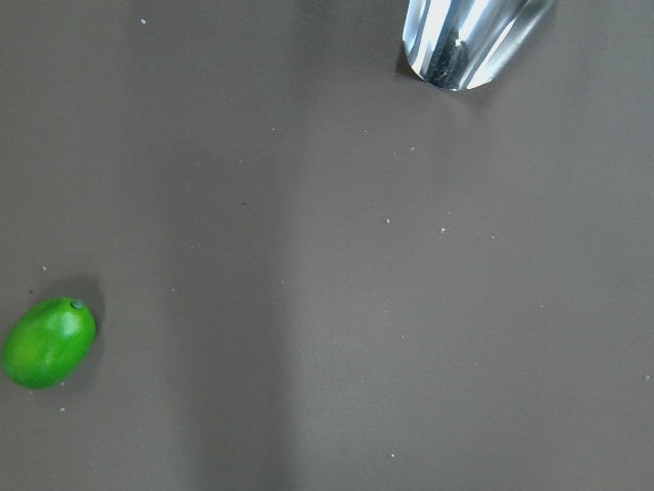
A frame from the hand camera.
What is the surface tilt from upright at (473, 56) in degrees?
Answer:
75°.
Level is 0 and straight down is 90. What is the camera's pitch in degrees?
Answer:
83°.
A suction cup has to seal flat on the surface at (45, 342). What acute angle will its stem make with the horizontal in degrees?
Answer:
69°.
